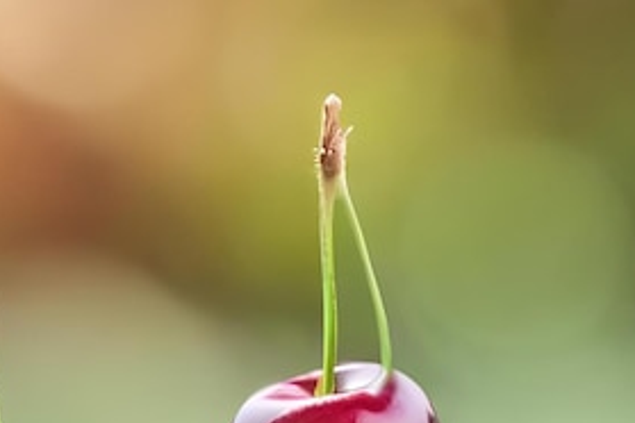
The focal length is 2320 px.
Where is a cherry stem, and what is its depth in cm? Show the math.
Position in the image: (326, 246)
Endpoints: (328, 96), (333, 390)
Apparent size = √((333 - 328)² + (390 - 96)²) = 294 px
Physical size ≈ 3.2 cm
Distance from the camera = focal length · physical size / apparent size = 2320 · 3.2 / 294 = 25.3 cm
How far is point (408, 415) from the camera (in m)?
0.266
